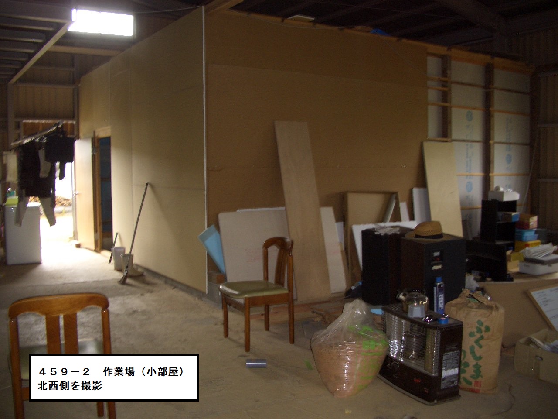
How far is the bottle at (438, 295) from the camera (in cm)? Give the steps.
Edge pixels: (438, 276), (439, 314)
Real size ≈ 24.6 cm
Apparent size = sqrt((439 - 438)^2 + (314 - 276)^2) = 38 px
Focal length ≈ 560 px
Depth = focal length * real size / apparent size = 560 * 24.6 / 38 = 362.5 cm
